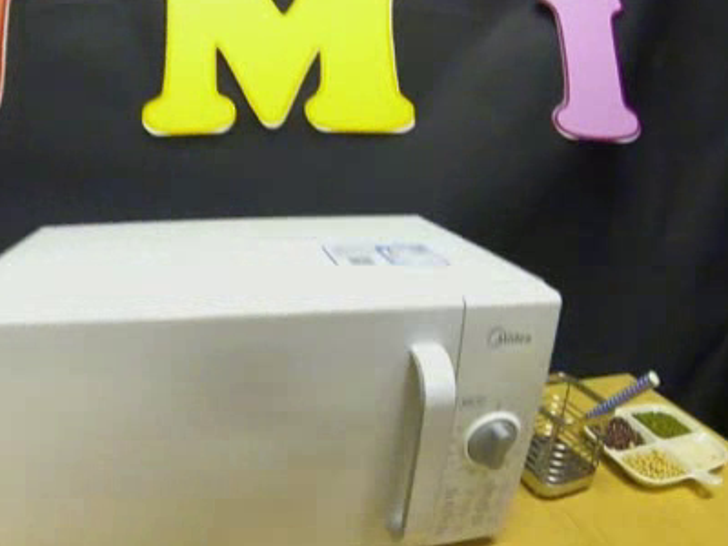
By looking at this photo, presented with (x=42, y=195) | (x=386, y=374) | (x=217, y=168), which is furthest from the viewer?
(x=217, y=168)

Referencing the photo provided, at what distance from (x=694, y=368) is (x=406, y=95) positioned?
0.756 m

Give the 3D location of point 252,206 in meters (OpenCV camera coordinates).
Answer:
(-0.136, -0.094, 0.704)

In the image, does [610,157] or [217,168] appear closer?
[217,168]

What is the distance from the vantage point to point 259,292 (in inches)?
12.78

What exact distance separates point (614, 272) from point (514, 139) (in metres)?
0.284

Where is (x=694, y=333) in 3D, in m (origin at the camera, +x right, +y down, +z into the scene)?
(0.604, 0.110, 0.932)

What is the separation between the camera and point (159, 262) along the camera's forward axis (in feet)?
1.263

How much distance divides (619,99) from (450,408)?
70.7 centimetres

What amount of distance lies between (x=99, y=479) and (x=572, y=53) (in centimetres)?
84.3

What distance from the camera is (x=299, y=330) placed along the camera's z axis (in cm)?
31.8

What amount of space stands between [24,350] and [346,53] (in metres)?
0.588

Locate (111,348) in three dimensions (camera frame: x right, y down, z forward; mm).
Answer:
(-136, 45, 291)

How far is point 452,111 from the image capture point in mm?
757

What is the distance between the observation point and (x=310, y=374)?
0.328 m

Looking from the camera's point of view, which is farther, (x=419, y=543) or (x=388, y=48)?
(x=388, y=48)

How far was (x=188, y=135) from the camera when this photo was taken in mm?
661

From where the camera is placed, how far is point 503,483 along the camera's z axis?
402mm

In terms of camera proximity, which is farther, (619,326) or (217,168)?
(619,326)

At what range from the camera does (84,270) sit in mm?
358

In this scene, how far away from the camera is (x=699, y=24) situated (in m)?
0.783

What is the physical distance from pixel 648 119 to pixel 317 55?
52.7 centimetres

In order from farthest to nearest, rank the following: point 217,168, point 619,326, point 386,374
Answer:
point 619,326 > point 217,168 > point 386,374
